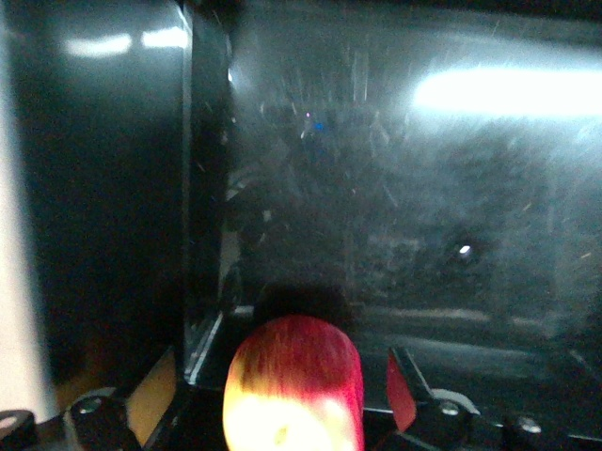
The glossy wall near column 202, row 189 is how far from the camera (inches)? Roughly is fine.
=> Roughly 8 inches.
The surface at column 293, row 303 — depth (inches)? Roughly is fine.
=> Roughly 8 inches.
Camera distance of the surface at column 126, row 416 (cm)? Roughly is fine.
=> Roughly 11 centimetres.
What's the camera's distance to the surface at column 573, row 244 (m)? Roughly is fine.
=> Roughly 0.19 metres.
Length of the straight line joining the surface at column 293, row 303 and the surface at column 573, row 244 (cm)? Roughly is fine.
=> Roughly 15 centimetres.
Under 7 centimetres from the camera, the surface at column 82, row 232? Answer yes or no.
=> No.
